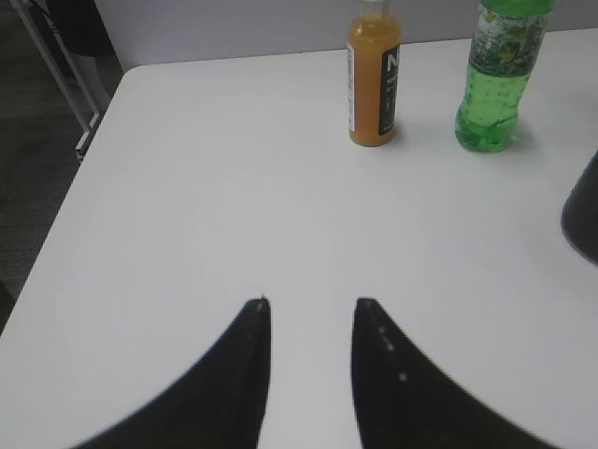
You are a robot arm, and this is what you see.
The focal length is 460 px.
With the spot at (515, 262) set to zero depth, the spot at (219, 204) sits at 6.2 cm.
Along the optical axis, the spot at (241, 69) is offset behind the spot at (499, 249) by 21.9 cm.
The spot at (34, 64) appears at a camera distance of 213.7 cm.
The spot at (357, 290) has a depth from the camera of 37.7 cm.
In the real scene, the spot at (219, 204) and the spot at (357, 290) are separated by 16.3 cm, point to point.
The image puts the spot at (312, 243) at a depth of 41.1 cm.
Measured in 3D, the distance from the spot at (499, 249) to the spot at (312, 243) is 16.1 cm.
